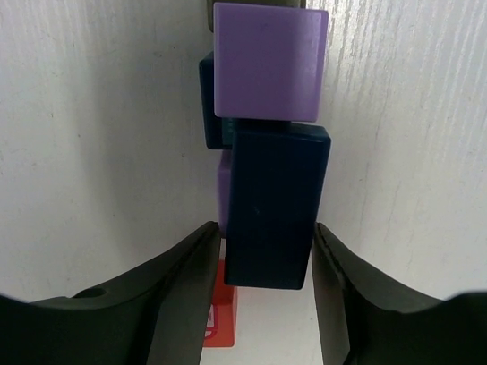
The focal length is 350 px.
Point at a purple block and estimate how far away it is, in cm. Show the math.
Pixel: (268, 46)
Opposite edges: (265, 119), (271, 7)
Size in pixels = √((271 − 265)² + (119 − 7)²) = 112 px
Physical size ≈ 2.9 cm
Depth = focal length × physical size / size in pixels = 350 × 2.9 / 112 = 9.1 cm
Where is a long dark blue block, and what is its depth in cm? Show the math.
Pixel: (277, 157)
Opposite edges: (230, 201), (317, 208)
Size in pixels = √((317 − 230)² + (208 − 201)²) = 87 px
Physical size ≈ 2.8 cm
Depth = focal length × physical size / size in pixels = 350 × 2.8 / 87 = 11.3 cm
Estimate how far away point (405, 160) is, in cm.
15.7
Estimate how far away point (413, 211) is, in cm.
17.0
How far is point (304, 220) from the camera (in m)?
0.117
